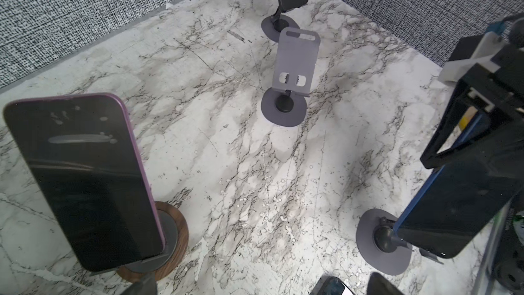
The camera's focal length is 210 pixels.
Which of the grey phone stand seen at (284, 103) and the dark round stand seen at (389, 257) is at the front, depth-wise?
The dark round stand.
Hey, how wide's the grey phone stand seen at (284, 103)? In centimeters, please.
Approx. 5.6 cm.
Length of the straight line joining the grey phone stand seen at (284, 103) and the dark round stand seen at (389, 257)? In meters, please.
Approx. 0.270 m.
